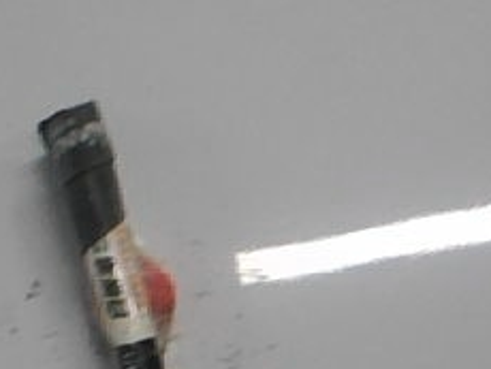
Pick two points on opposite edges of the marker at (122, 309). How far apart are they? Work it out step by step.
Physical span ≈ 1.7 cm
Edge pixels: (100, 317), (151, 301)
Span in pixels = sqrt((151 - 100)^2 + (317 - 301)^2) = 53 px
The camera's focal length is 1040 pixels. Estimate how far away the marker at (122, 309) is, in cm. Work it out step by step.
Depth = focal length * physical span / span in pixels = 1040 * 1.7 / 53 = 33.4 cm
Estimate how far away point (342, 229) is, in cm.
36.4
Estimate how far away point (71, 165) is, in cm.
33.5
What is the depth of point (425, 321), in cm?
36.3
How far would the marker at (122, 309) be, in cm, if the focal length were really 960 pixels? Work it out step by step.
Depth = focal length * physical span / span in pixels = 960 * 1.7 / 53 = 30.8 cm
